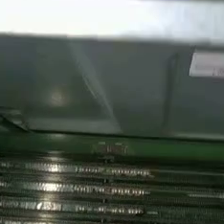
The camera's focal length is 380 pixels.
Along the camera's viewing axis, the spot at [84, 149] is 0.20 meters out.
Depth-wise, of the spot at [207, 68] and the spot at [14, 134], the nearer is the spot at [207, 68].
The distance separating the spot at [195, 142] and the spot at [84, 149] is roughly 0.06 meters.
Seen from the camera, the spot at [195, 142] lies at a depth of 0.19 meters.
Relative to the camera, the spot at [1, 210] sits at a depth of 0.20 meters.
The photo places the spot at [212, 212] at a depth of 0.19 meters.
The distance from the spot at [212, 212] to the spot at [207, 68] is 0.11 meters.
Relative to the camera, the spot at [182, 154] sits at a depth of 0.20 meters.
